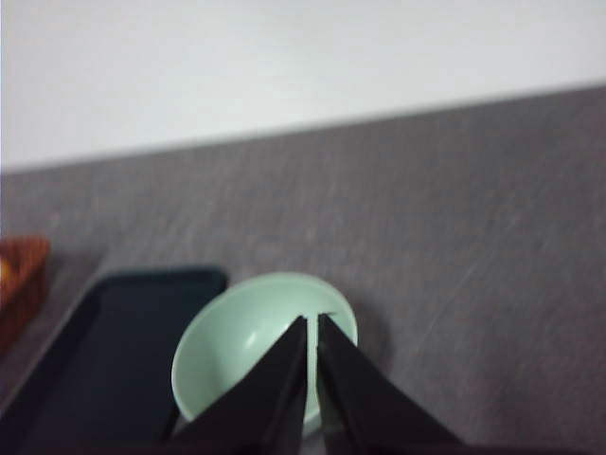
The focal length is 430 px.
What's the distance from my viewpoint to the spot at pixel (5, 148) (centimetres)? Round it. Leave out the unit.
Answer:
81
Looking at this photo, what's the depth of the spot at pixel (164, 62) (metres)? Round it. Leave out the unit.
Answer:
0.66
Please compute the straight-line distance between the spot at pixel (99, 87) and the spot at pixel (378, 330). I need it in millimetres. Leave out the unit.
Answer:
616
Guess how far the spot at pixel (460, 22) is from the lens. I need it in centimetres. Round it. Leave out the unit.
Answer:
57
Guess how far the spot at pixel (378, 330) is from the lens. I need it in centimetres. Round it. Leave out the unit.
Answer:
37
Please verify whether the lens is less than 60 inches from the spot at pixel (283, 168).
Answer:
yes
